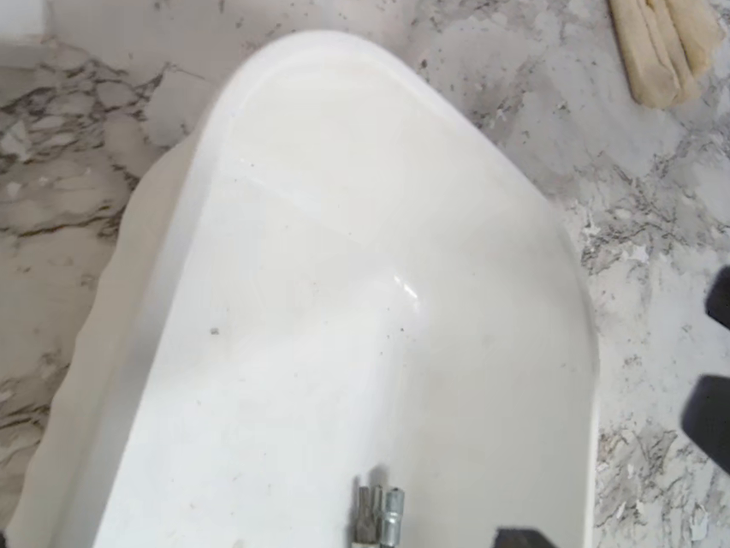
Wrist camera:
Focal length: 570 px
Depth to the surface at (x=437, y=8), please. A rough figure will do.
roughly 0.28 m
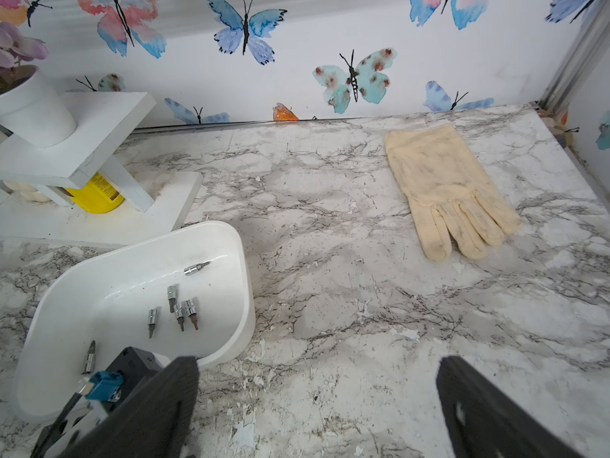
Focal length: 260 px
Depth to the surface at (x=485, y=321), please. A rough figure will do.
roughly 0.29 m
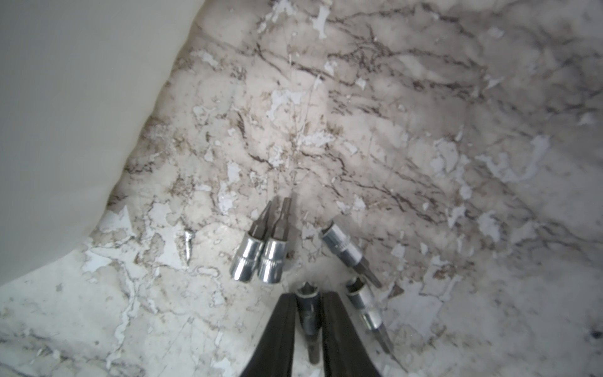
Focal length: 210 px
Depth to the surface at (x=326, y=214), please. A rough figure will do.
roughly 0.09 m
